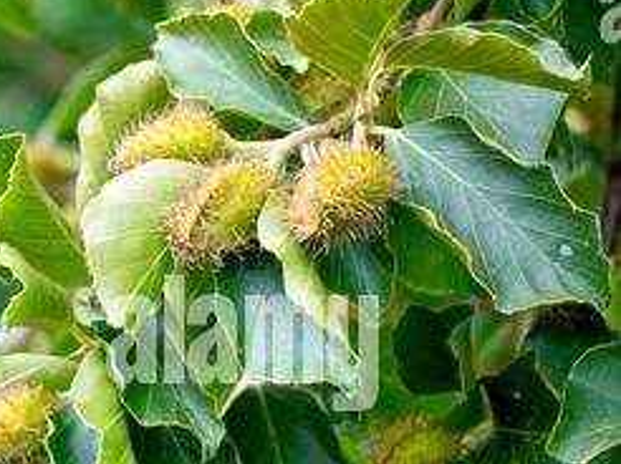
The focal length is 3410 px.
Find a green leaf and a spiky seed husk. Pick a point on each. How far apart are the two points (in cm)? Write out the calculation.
Green leaf: at (501, 218), depth ≈ 67.6 cm
Spiky seed husk: at (172, 139), depth ≈ 67.0 cm
Difference across the image ≈ 6.7 cm
Depth difference = 67.6 − 67.0 = 0.6 cm
Distance = √(difference across the image² + depth difference²) = √(6.7² + 0.6²) = 6.7 cm
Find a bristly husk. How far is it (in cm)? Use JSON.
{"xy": [218, 215], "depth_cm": 65.8}
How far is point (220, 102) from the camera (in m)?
0.68
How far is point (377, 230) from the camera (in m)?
0.68
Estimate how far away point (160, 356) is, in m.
0.68
